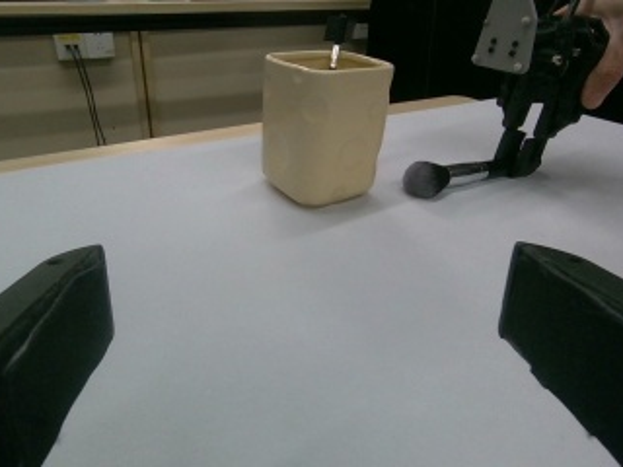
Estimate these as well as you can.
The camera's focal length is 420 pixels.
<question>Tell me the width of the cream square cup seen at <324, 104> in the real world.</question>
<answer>95 millimeters.</answer>
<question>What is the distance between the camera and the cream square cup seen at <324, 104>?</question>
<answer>296 millimeters.</answer>
